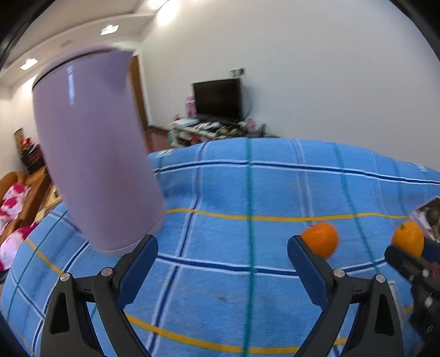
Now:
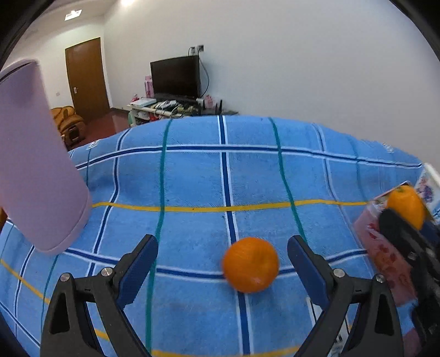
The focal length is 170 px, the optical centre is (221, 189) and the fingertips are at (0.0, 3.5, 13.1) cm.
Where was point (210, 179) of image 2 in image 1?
[290, 193]
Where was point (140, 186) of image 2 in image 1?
[225, 196]
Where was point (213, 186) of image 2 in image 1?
[293, 199]
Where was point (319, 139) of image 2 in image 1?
[371, 162]
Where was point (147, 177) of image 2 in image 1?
[233, 188]
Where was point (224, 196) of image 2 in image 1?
[303, 208]
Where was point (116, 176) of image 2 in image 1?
[198, 185]
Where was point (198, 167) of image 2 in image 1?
[279, 182]
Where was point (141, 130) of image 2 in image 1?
[221, 144]
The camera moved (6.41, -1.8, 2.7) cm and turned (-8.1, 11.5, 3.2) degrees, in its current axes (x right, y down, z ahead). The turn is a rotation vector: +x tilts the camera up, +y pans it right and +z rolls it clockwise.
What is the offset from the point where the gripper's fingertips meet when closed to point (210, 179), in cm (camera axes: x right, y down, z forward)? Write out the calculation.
Match in image 1: (290, 193)
Lens distortion: too large to triangulate
Estimated depth ≈ 20.3 cm
Right of the camera = (x − centre x) × depth / focal length = (210 − 221) × 20.3 / 170 = -1.3 cm
Down from the camera = (y − centre y) × depth / focal length = (179 − 189) × 20.3 / 170 = -1.2 cm
Offset = (right, down, depth) − fingertips = (-1.3, -1.2, 20.3) − (0.0, 3.5, 13.1) = (-1.3, -4.7, 7.2) cm
Between the fingers? no
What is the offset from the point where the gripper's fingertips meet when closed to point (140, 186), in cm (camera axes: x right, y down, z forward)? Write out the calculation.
Match in image 1: (225, 196)
Lens distortion: too large to triangulate
Estimated depth ≈ 20.1 cm
Right of the camera ≈ -10.5 cm
Down from the camera ≈ -0.3 cm
Offset = (right, down, depth) − fingertips = (-10.5, -0.3, 20.1) − (0.0, 3.5, 13.1) = (-10.5, -3.8, 7.0) cm
Between the fingers? no
